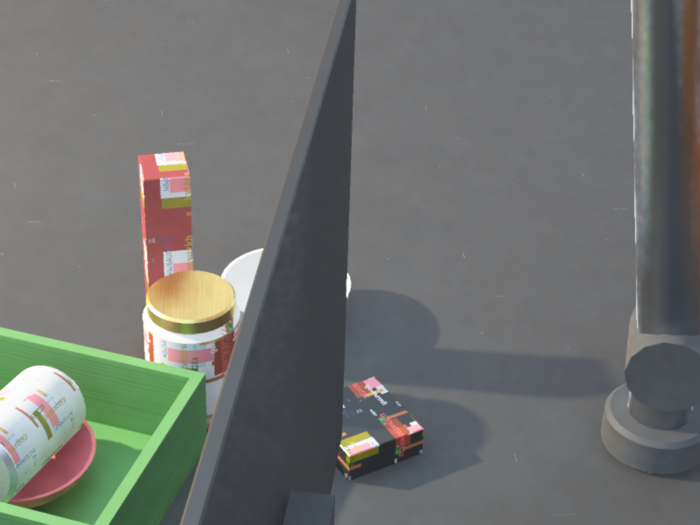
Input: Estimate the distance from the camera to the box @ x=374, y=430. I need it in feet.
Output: 4.3 ft
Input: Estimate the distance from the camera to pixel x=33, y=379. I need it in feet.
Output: 4.2 ft
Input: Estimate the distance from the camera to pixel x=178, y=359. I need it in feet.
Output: 4.3 ft
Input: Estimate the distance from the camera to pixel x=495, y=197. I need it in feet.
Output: 5.5 ft
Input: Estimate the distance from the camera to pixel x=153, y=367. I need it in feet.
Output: 4.3 ft
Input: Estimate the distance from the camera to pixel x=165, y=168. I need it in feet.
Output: 4.4 ft
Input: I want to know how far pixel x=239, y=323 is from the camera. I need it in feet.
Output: 4.4 ft
